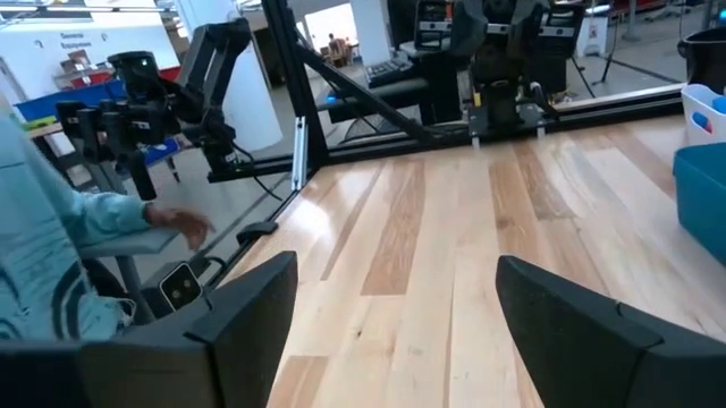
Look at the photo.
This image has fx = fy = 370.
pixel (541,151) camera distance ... 22.5 in
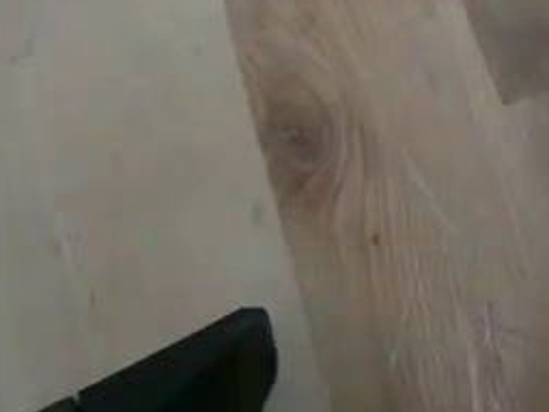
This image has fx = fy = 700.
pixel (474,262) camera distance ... 4.1 in
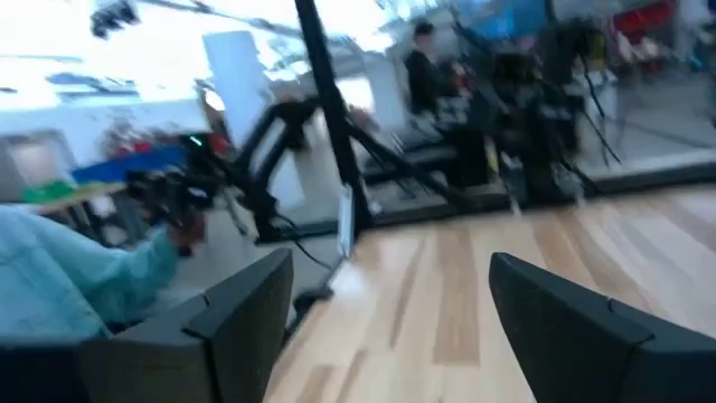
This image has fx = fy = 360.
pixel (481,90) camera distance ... 22.1 in
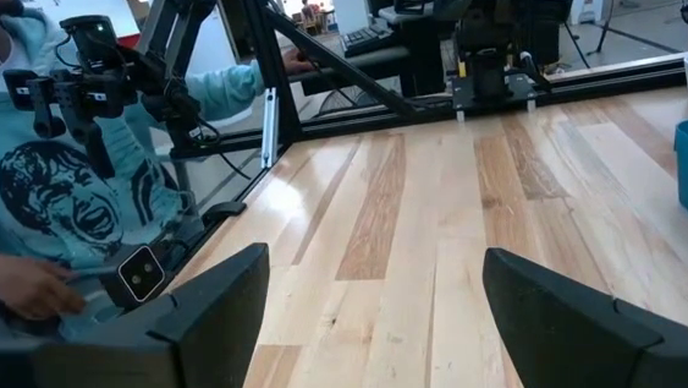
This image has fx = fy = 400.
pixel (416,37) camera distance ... 39.7 in
